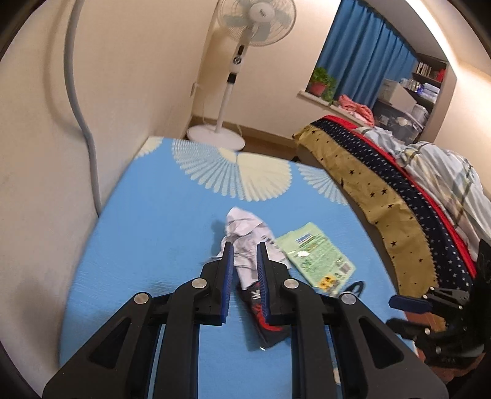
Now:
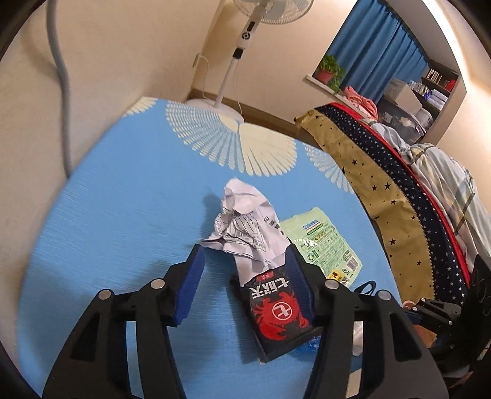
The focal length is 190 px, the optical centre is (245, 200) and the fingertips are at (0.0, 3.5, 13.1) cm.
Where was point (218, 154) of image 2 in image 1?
[221, 186]
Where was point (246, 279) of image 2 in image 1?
[247, 285]
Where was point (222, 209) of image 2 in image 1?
[226, 232]
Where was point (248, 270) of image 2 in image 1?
[248, 277]
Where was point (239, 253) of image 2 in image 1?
[241, 265]
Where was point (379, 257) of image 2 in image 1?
[372, 260]
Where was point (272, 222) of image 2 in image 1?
[268, 240]
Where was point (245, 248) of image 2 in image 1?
[245, 261]
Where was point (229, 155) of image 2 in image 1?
[230, 185]
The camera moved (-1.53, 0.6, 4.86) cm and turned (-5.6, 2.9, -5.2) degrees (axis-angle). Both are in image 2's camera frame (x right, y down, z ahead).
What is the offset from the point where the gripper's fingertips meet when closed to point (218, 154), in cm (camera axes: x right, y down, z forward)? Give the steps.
In image 1: (221, 186)
Lens distortion: too large to triangulate
Estimated depth ≈ 26.6 cm
Right of the camera ≈ -3.9 cm
Down from the camera ≈ -6.6 cm
From the fingertips = (right, down, depth) - fingertips = (-3.9, -6.6, 26.6) - (0.0, 3.5, 13.1) = (-3.9, -10.1, 13.5) cm
If I closed now, would that point be between the fingertips? no
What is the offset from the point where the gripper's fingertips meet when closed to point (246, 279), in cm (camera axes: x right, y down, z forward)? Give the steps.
In image 1: (247, 285)
Lens distortion: too large to triangulate
Estimated depth ≈ 13.7 cm
Right of the camera ≈ 0.0 cm
Down from the camera ≈ 6.1 cm
From the fingertips = (right, down, depth) - fingertips = (0.0, 6.1, 13.7) - (0.0, 3.5, 13.1) = (0.0, 2.6, 0.6) cm
If I closed now, would that point be between the fingertips? no
